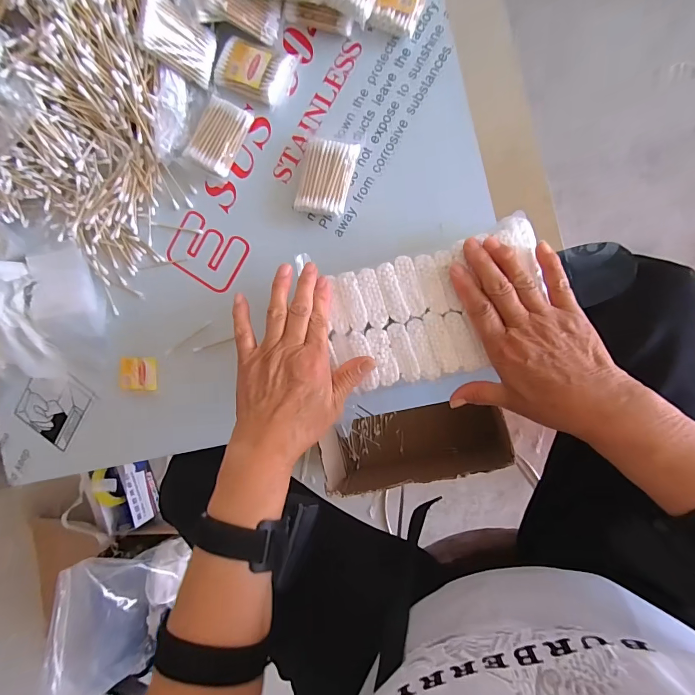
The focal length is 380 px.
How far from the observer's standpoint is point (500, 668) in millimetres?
188

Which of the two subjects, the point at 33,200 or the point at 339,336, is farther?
the point at 33,200

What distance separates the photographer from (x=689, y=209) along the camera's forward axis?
0.77 m

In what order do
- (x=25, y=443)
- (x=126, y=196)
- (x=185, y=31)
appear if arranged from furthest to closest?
(x=25, y=443) → (x=126, y=196) → (x=185, y=31)

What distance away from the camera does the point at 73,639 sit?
0.69m

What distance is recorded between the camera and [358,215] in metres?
0.42

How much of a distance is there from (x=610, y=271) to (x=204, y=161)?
43.5 cm

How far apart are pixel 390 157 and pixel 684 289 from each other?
308 mm

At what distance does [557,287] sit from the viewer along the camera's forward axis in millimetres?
304

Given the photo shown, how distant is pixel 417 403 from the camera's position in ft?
1.36

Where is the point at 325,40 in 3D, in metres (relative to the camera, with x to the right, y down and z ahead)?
(-0.023, -0.336, 0.420)

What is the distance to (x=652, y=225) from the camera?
78.0cm

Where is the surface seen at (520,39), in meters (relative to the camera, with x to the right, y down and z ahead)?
(0.362, -0.642, 0.800)

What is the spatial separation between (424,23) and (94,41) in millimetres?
335

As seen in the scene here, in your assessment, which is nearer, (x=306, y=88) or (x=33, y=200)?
(x=306, y=88)

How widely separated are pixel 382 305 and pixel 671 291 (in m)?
0.26

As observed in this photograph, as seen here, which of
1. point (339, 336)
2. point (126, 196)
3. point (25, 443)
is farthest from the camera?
point (25, 443)

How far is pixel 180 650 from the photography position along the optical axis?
254 mm

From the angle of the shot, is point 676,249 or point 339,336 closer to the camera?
point 339,336

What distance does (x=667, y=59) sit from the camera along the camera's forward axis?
0.76 meters

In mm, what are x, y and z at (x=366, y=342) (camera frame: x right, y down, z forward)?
(17, -4, 346)

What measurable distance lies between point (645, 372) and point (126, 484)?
100.3cm

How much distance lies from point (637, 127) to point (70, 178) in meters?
0.99
